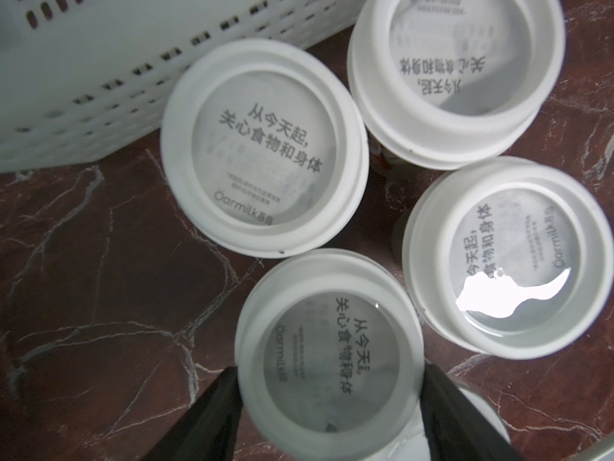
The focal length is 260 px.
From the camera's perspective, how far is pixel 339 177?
87 mm

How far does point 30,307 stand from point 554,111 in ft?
1.158

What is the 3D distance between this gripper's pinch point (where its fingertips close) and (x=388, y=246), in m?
0.091

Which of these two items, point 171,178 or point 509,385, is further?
point 509,385

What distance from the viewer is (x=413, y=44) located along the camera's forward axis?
89 mm

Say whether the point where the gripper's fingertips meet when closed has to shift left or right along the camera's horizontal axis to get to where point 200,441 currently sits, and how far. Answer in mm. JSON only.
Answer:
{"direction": "left", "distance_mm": 35}

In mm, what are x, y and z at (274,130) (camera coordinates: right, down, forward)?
(-11, -34, 96)

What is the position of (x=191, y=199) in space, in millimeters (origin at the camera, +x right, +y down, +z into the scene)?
(-37, -9, 88)

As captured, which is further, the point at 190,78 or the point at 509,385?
the point at 509,385

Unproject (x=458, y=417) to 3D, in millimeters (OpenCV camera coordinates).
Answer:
(40, 46, 65)

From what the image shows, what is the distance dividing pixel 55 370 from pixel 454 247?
0.786 feet

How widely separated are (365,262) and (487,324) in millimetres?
49

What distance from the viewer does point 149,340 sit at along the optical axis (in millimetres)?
173

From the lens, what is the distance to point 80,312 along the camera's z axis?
0.174m

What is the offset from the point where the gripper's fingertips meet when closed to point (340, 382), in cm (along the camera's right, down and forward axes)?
(0.4, 0.3, 0.1)

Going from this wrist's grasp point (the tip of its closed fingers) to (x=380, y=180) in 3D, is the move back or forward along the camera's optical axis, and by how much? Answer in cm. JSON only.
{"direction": "forward", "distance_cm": 6.7}

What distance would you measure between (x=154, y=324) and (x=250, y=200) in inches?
4.91

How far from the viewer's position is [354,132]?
3.37 inches

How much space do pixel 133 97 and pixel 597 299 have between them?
7.05 inches

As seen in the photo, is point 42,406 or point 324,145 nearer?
point 324,145

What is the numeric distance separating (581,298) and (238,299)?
0.544ft

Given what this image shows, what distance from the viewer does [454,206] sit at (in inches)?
3.38

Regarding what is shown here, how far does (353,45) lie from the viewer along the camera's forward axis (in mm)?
92

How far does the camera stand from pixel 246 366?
0.092m

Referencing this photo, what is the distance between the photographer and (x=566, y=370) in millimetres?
162
